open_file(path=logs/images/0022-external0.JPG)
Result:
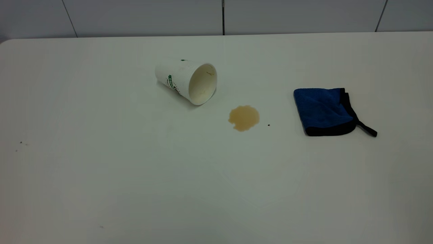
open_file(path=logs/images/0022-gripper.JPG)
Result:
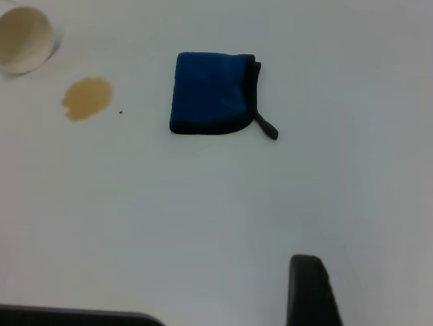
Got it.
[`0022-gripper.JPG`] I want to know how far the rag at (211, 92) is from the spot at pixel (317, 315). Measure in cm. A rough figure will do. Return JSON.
{"value_cm": 51}
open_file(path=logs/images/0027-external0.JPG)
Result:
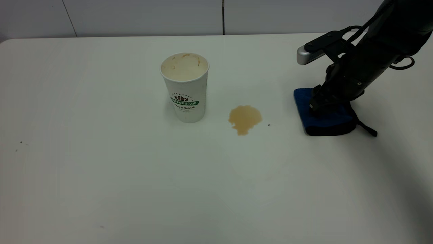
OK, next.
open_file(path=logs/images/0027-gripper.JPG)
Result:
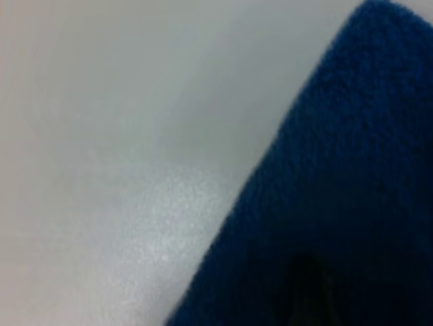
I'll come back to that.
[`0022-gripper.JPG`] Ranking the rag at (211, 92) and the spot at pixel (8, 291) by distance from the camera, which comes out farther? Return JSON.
{"value": "rag at (211, 92)"}
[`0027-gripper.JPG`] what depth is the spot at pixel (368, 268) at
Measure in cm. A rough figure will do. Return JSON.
{"value_cm": 12}
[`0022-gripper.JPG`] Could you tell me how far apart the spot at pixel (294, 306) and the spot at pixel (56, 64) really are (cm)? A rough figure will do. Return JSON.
{"value_cm": 61}
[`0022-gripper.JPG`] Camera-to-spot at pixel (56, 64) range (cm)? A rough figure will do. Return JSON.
{"value_cm": 64}
